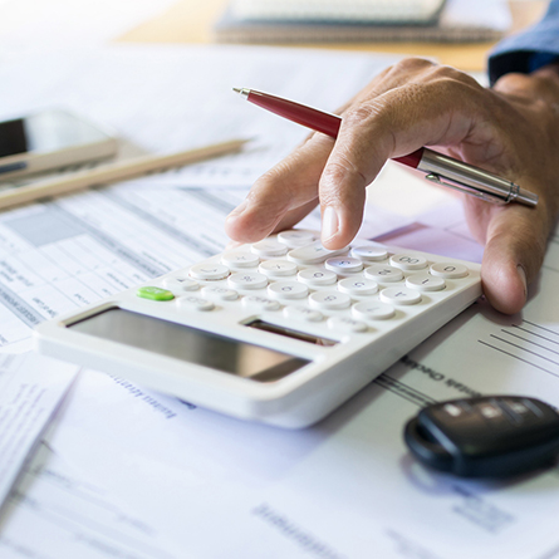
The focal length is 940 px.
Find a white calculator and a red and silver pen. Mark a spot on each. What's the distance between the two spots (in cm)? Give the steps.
White calculator: pixel (270, 324), depth: about 34.8 cm
Red and silver pen: pixel (416, 158), depth: about 43.2 cm
Difference across the image: about 9.1 cm
Depth difference = 43.2 - 34.8 = 8.4 cm
Distance = sqrt(difference across the image^2 + depth difference^2) = sqrt(9.1^2 + 8.4^2) = 12.4 cm
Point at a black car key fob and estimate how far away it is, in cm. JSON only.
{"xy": [501, 432], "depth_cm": 28.9}
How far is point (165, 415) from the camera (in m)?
0.325
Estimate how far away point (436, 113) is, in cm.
43.4
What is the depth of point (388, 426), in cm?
32.1
